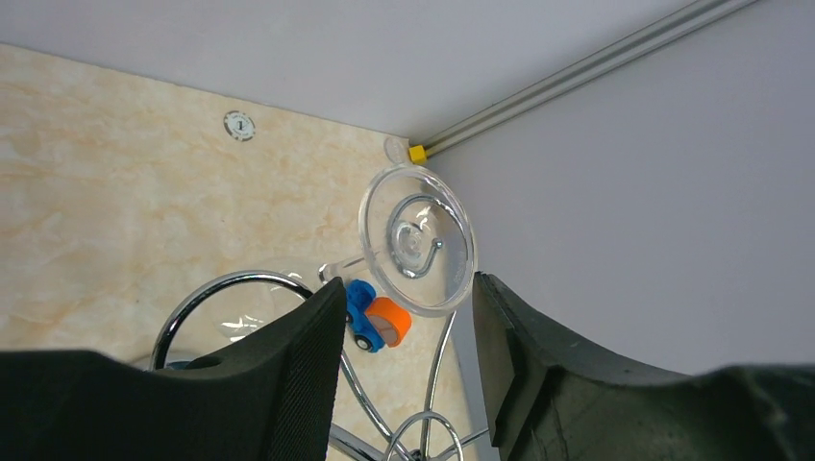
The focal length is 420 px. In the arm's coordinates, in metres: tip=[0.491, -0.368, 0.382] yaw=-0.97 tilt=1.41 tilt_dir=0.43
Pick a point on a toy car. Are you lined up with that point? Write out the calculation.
Toy car: at (378, 321)
Where the gripper would land if it went straight down: (115, 373)
Error right in the picture ≈ 0.261 m
Error up in the picture ≈ 0.090 m
Picture right, in the arm's axes = (cos(yaw), sin(yaw)) = (cos(-0.97), sin(-0.97)) = (0.565, -0.825)
Picture up, in the arm's axes = (-sin(yaw), cos(yaw)) = (0.825, 0.565)
Move = error right × picture right + error up × picture up = 0.261 × (0.565, -0.825) + 0.090 × (0.825, 0.565) = (0.222, -0.164) m
Goal = tip + move = (0.491, -0.368) + (0.222, -0.164) = (0.713, -0.532) m
Length of the move = √(0.222² + (-0.164)²) = 0.276 m
Lined up (within 0.02 m)? 0.276 ≥ 0.02, so no
